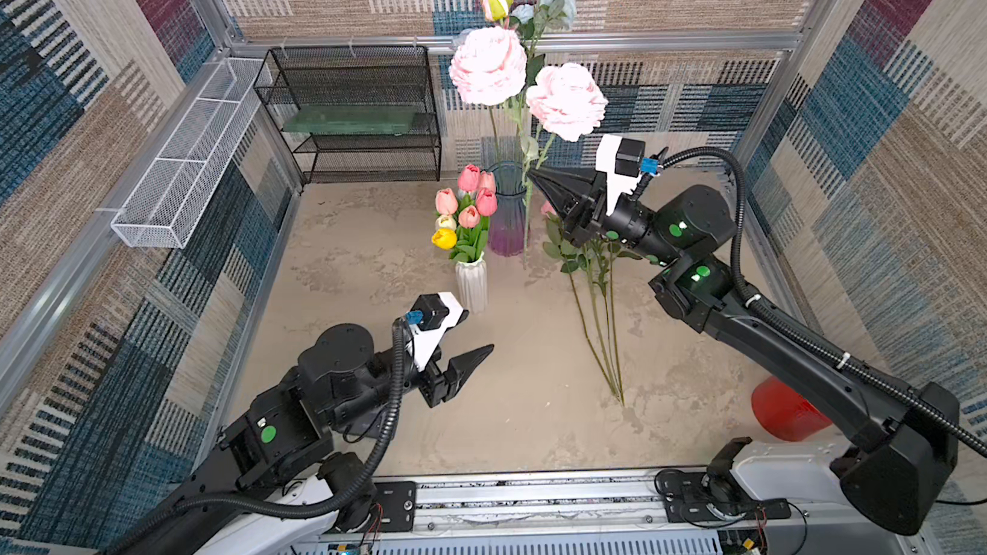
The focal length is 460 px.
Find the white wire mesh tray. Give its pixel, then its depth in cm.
(174, 196), 73.1 cm
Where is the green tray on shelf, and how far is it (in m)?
(328, 119), 0.994 m
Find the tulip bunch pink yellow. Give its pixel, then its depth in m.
(463, 217), 0.733 m
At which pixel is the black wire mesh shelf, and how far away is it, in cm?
(348, 113), 110.3 cm
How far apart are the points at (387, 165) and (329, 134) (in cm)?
16.8
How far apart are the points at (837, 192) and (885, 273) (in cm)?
18.6
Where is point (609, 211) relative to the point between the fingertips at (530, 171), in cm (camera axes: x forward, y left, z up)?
-4.0, -8.8, -5.0
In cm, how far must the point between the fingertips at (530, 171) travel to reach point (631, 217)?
13.4
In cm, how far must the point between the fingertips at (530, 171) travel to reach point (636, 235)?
15.1
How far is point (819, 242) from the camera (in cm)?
96.4
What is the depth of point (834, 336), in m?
0.923
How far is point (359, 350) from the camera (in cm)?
45.8
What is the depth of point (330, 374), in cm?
43.8
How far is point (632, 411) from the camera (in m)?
0.850
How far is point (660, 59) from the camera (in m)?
1.024
